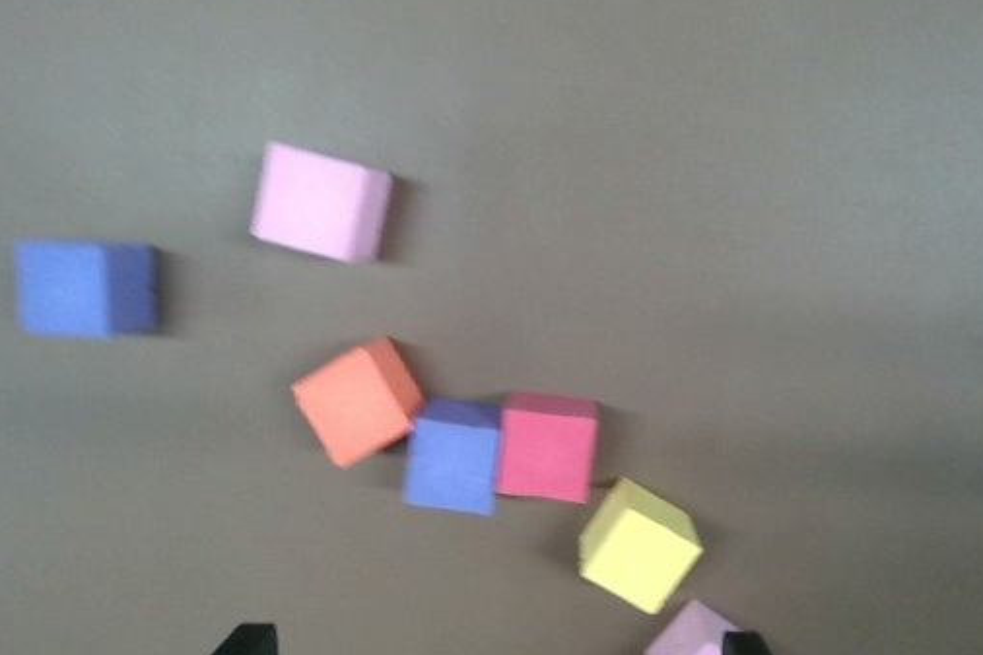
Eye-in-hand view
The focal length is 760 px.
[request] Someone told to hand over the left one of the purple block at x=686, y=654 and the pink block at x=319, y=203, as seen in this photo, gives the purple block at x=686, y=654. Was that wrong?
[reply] yes
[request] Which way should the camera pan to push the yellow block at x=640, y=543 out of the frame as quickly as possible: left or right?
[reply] left
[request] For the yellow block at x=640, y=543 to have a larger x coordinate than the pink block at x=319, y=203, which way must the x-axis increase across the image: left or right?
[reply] right
